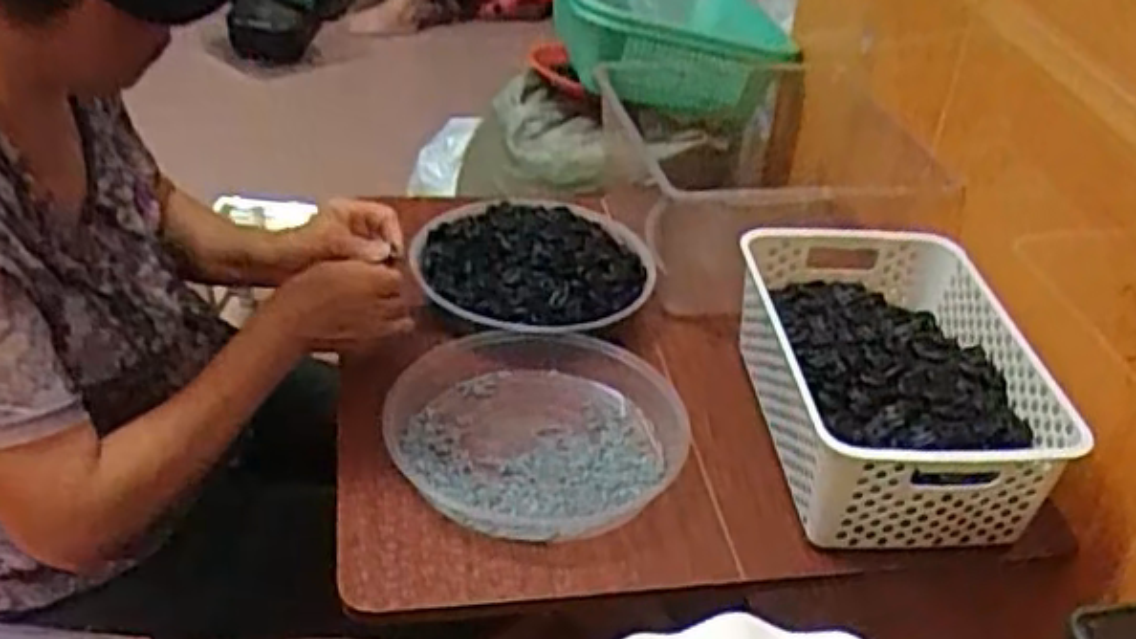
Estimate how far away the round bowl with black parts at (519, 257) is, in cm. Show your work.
Opposite edges: (412, 265), (656, 265)
Actual span ~ 23.0 cm
Apparent span = 656 - 412 = 244 px
Focal length ~ 1100 px
Depth = focal length * actual span / apparent span = 1100 * 23.0 / 244 = 103.7 cm
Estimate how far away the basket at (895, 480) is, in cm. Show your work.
Opposite edges: (768, 434), (1094, 434)
Actual span ~ 27.1 cm
Apparent span = 1094 - 768 = 326 px
Depth = focal length * actual span / apparent span = 1100 * 27.1 / 326 = 91.4 cm
